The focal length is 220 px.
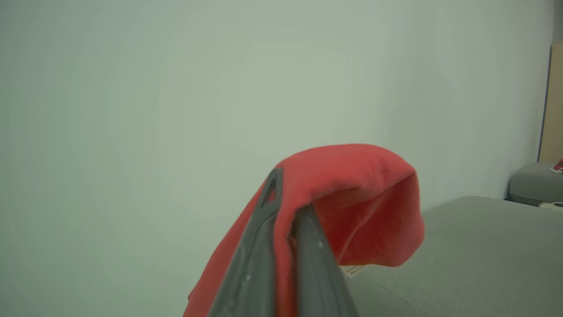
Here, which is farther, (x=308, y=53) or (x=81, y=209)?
(x=308, y=53)

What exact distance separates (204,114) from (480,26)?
1.538m

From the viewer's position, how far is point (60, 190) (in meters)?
0.370

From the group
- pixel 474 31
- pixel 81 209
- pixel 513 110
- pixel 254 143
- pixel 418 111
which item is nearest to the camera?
pixel 81 209

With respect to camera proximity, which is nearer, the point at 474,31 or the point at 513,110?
the point at 474,31

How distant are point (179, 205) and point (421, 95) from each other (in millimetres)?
991

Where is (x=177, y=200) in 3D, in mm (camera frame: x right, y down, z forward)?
(-236, 71, 476)

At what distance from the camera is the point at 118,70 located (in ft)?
1.270

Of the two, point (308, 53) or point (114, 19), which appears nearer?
point (114, 19)

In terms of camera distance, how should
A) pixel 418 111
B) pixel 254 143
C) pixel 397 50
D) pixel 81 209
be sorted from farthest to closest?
pixel 418 111 → pixel 397 50 → pixel 254 143 → pixel 81 209

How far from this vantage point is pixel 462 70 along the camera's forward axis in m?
1.036

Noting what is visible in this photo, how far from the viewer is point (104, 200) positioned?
0.407 meters

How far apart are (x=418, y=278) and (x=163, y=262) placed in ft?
2.025

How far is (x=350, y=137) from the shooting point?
2.331ft

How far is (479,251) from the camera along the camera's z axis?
0.600 metres

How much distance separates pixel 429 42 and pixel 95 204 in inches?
48.30

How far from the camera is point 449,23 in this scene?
0.917 m

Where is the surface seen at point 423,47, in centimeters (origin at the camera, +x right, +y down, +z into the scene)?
(57.2, -49.0, 84.2)

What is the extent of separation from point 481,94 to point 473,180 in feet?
1.708

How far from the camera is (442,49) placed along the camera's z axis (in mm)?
916

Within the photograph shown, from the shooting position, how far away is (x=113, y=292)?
0.436 m

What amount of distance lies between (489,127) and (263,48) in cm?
158.8

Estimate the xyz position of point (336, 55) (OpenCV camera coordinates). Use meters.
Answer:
(0.162, -0.338, 0.632)
